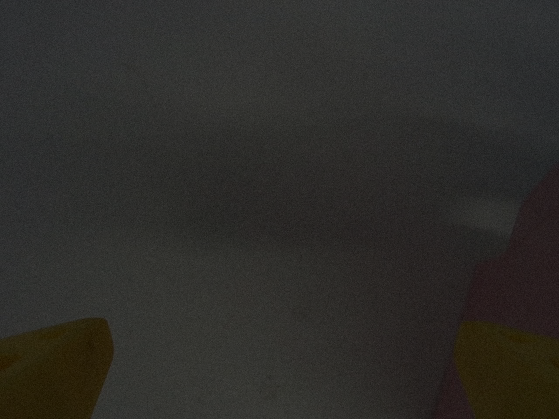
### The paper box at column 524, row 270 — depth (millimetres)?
approx. 227 millimetres

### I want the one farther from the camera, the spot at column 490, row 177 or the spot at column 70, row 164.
the spot at column 490, row 177

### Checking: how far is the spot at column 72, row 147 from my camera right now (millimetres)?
approx. 252 millimetres

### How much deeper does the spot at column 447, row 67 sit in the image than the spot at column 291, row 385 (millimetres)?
approx. 104 millimetres

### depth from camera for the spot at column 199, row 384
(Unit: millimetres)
approx. 214 millimetres

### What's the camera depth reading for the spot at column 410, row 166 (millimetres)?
approx. 284 millimetres

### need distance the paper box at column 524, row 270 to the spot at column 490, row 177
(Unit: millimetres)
approx. 95 millimetres

